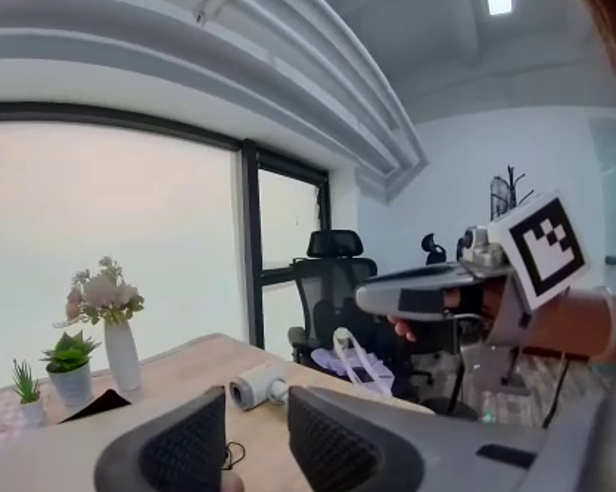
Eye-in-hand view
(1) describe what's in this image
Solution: A wrist-style camera view of an office with a light wood table holding plants and a white device, a black mesh chair by frosted windows, and a hand holding a grey gripper with a square black-and-white marker.
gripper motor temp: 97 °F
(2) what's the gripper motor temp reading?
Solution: The gripper motor temperature reads 97 °F.
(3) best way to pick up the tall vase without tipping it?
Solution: Grip the body gently, keep upright
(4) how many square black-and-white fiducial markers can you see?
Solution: There is one marker visible.
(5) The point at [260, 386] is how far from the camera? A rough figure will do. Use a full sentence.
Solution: The camera sees the point at [260, 386] at a depth of 39 centimetres.
